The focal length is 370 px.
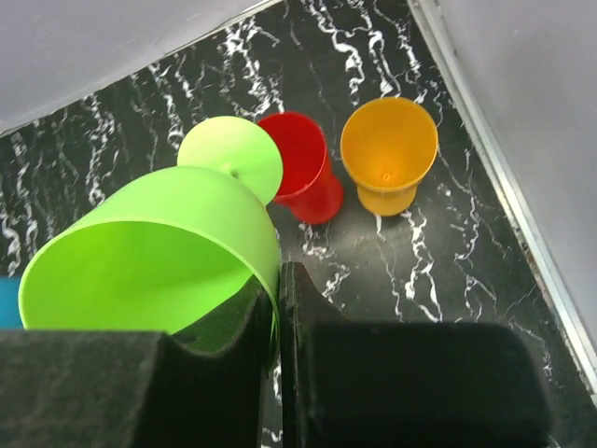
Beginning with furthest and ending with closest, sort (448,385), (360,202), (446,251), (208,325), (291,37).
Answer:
1. (291,37)
2. (360,202)
3. (446,251)
4. (208,325)
5. (448,385)

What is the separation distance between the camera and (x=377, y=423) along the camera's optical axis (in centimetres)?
2.9

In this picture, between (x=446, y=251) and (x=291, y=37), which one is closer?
(x=446, y=251)

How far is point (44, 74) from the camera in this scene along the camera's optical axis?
560 millimetres

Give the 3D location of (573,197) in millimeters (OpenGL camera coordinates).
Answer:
(270, 30, -357)

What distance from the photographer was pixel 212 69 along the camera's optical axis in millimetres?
557

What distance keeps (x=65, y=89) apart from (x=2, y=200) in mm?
215

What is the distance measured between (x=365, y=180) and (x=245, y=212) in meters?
0.267

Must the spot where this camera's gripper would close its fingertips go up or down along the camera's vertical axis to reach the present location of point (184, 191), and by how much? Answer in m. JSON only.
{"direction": "up", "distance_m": 0.029}

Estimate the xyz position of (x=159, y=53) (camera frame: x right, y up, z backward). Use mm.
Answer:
(-221, 276, -578)

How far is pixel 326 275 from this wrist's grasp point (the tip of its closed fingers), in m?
0.334

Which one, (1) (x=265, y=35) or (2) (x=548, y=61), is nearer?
(2) (x=548, y=61)

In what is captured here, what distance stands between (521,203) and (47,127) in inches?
28.58

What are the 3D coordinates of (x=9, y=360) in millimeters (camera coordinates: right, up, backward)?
(-26, -12, -32)

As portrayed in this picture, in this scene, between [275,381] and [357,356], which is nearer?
[357,356]

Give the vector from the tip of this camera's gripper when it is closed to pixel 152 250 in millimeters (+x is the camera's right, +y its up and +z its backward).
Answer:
(-59, 6, -18)

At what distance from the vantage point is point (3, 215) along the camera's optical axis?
604 mm

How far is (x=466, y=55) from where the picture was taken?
462mm

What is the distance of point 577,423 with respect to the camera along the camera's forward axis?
1.300ft

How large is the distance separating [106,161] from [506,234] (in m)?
0.581

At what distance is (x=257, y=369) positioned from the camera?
102mm

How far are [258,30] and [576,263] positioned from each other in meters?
0.514

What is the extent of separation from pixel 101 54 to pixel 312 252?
1.459 ft

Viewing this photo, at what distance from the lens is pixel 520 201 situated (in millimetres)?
438

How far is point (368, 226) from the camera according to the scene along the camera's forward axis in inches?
18.69

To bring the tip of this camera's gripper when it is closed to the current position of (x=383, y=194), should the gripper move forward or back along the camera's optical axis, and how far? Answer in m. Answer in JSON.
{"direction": "forward", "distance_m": 0.182}

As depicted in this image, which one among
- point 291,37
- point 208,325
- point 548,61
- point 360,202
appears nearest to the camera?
point 208,325
